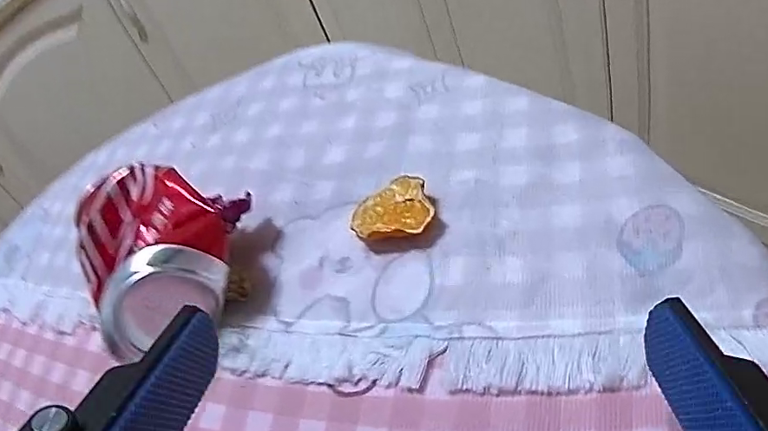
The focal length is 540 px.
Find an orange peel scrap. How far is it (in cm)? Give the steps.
Pixel: (394, 212)
Edge pixels: (356, 235), (430, 195)
Size in pixels = √((430 - 356)² + (235 - 195)²) = 84 px
True size ≈ 3.8 cm
Depth = focal length × true size / size in pixels = 540 × 3.8 / 84 = 24.4 cm
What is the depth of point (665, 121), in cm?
79.3
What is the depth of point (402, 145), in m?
0.272
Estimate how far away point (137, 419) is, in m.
0.072
